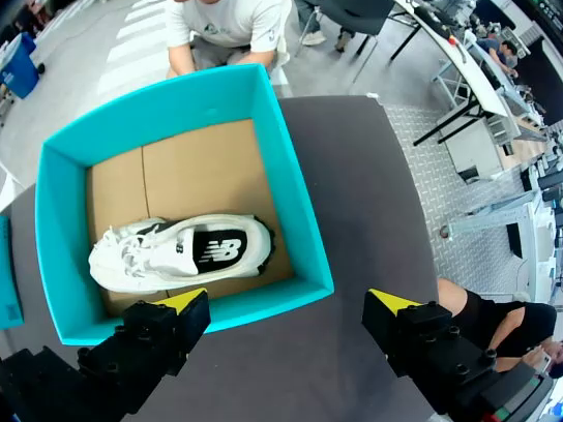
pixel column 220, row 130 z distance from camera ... 35.7 centimetres
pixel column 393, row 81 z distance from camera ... 159.2 centimetres
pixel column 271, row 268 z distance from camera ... 33.5 centimetres
